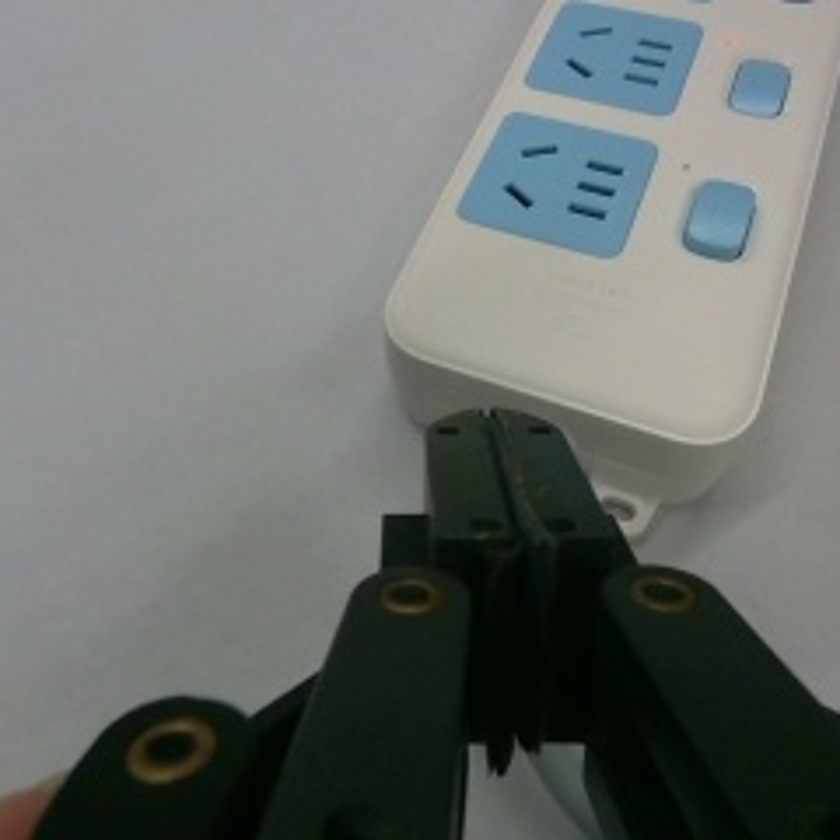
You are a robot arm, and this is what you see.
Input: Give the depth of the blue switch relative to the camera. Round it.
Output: Roughly 15 cm.
